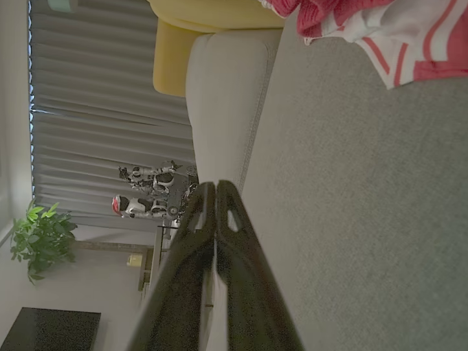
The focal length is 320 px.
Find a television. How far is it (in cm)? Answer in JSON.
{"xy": [49, 340], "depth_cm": 268.1}
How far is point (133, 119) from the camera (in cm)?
387.8
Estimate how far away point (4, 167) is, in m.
3.914
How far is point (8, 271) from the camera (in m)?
3.423
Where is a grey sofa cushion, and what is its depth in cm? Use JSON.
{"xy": [435, 197], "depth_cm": 14.6}
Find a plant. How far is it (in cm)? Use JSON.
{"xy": [41, 232], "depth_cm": 342.7}
